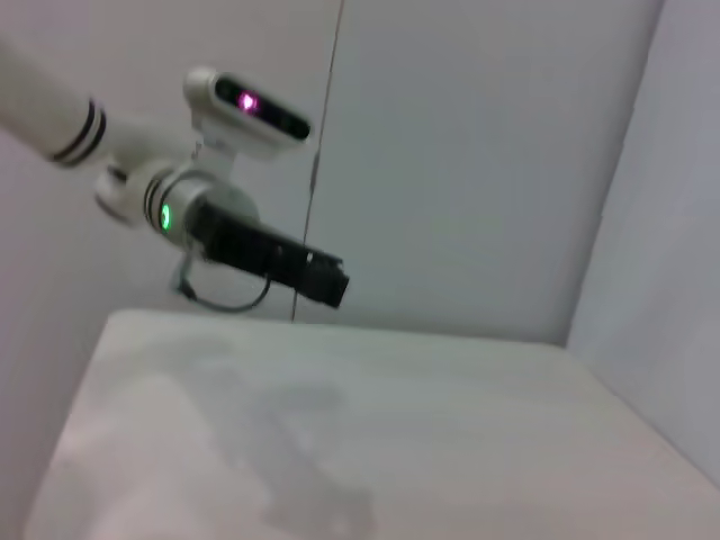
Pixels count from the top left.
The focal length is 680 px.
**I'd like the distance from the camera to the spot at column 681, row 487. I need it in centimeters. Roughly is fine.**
68cm

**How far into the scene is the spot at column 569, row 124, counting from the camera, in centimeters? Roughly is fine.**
88cm

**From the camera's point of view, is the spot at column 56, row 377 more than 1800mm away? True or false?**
false

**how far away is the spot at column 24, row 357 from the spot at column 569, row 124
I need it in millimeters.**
749mm

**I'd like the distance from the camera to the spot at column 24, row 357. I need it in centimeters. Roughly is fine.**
86cm

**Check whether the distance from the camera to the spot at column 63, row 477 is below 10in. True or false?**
false

